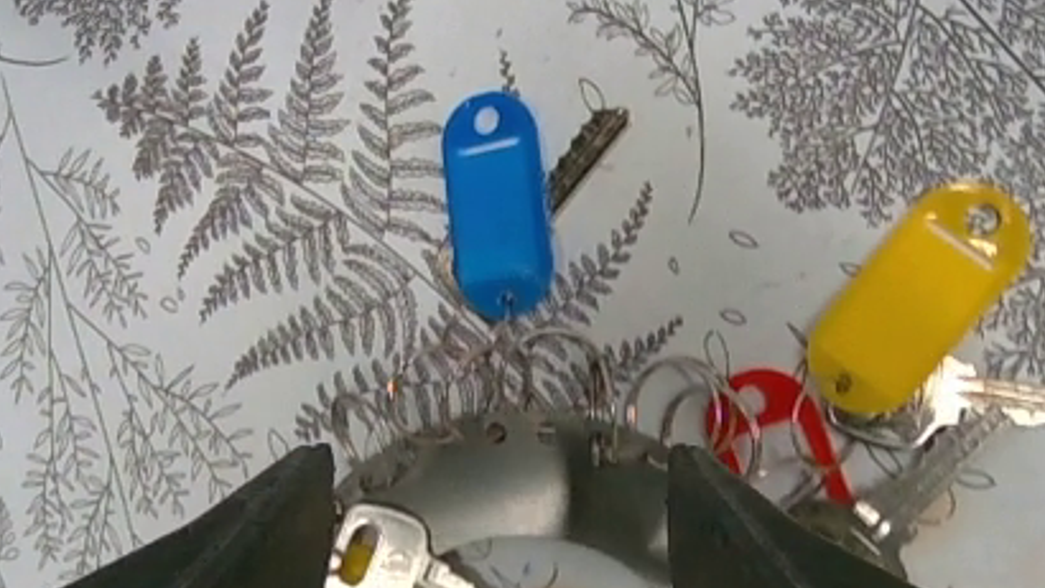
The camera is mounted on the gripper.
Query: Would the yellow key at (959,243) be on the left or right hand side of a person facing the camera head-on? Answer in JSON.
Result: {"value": "left"}
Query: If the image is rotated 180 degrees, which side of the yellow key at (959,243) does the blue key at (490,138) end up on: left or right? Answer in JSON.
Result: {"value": "right"}
